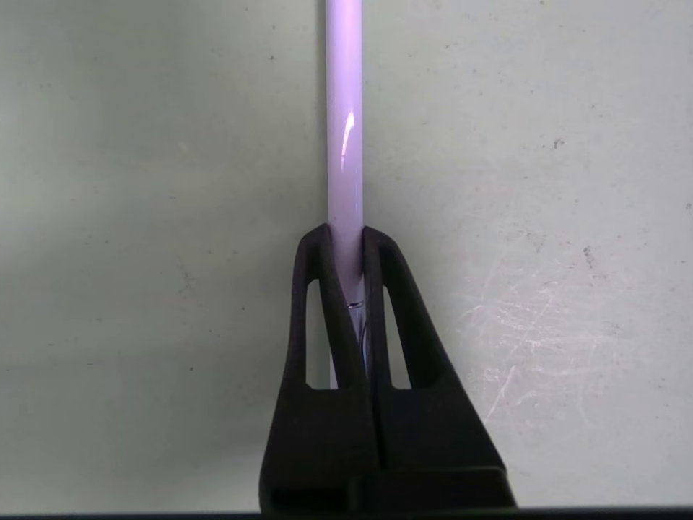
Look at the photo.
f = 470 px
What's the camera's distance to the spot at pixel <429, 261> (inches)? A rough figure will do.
The depth is 5 inches.

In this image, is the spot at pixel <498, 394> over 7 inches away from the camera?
No.

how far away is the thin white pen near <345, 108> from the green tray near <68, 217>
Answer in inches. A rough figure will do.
approx 3 inches

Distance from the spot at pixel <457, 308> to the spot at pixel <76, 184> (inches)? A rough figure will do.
Somewhere around 4 inches.

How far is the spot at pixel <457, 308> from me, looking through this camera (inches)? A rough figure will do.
About 5 inches.

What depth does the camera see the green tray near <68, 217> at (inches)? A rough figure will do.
Its depth is about 5 inches.

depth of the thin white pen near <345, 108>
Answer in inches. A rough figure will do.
The depth is 5 inches.

